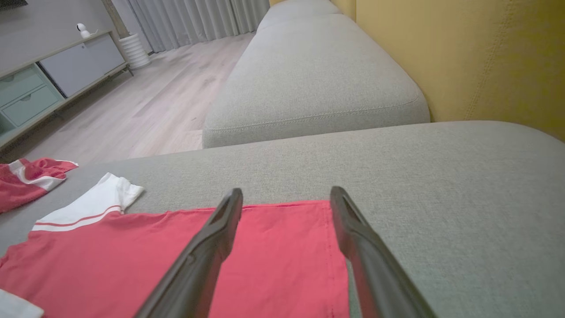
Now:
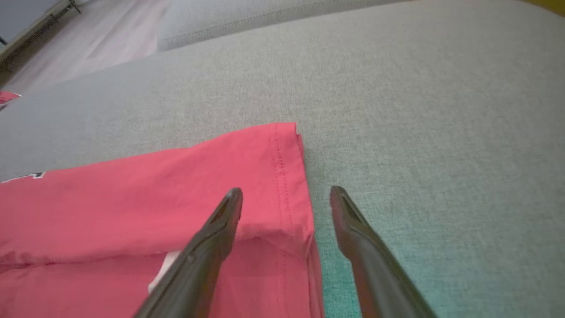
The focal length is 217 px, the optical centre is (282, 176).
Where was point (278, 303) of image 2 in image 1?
out of view
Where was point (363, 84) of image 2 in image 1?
[395, 230]
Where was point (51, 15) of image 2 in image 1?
[108, 76]
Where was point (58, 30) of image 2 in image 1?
[112, 88]
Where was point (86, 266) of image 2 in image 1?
out of view
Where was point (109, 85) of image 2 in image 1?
[165, 186]
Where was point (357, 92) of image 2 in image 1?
[390, 239]
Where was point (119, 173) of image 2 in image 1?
hidden
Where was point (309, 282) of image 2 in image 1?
out of view
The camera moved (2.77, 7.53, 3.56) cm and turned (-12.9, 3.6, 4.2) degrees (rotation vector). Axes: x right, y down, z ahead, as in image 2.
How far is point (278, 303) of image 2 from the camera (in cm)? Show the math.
Match in image 1: out of view, so can't triangulate
Depth ≈ 11.0 cm
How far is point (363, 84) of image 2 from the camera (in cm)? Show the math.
Match in image 1: (395, 230)
Lens distortion: small
Corrected for the turn = (395, 230) rotated by (12.9, -3.6, -4.2) degrees = (377, 172)
Shift in y = 172 − 84 = 88 px
Pixels from centre = 172 − 176 = -4 px
Depth = (focal length × move down − pixels from centre × move ahead) ÷ shift = (217 × 7.53 − (-4) × 3.56) ÷ 88 = (1634.01 − (-14.24)) ÷ 88 = 1648.25 ÷ 88 = 18.7 cm
